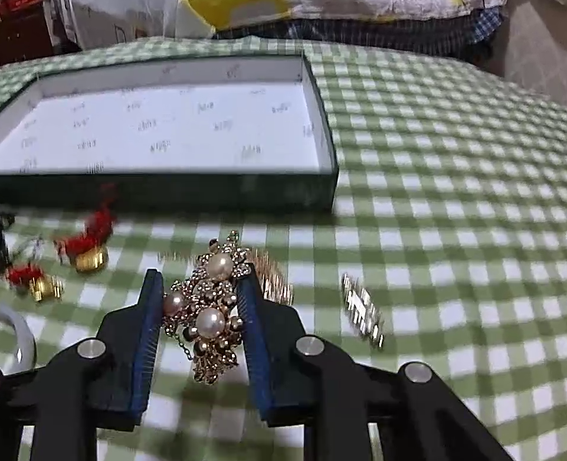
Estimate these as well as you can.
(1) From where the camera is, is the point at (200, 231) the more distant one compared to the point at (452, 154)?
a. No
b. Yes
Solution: a
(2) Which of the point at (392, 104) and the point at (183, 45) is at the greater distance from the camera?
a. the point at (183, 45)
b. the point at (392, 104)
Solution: a
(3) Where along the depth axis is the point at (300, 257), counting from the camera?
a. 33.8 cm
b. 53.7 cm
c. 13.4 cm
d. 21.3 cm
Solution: d
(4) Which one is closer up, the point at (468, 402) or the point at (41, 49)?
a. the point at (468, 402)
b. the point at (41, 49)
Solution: a
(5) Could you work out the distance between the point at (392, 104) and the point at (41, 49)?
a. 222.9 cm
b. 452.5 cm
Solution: a
